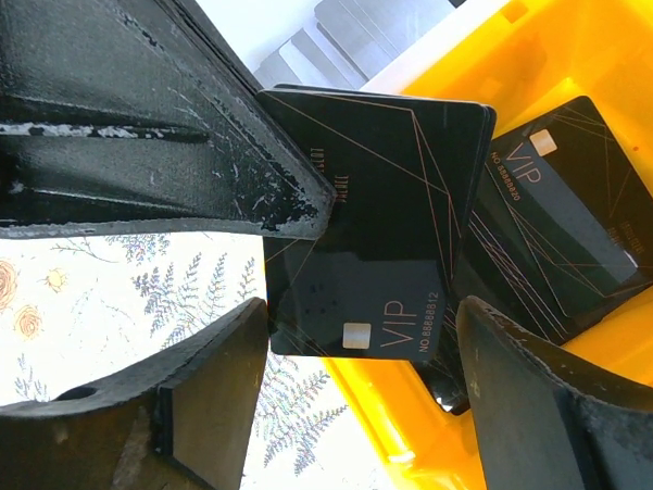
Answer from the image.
The point at [167, 403] is how far from the camera? approx. 7.6cm
How much farther from the camera is the point at [40, 252] than the point at [231, 283]? approx. 6.3cm
From the camera, how far is the point at [361, 354]? approx. 14.5cm
Camera-to-point at [503, 362] range? approx. 9.6cm
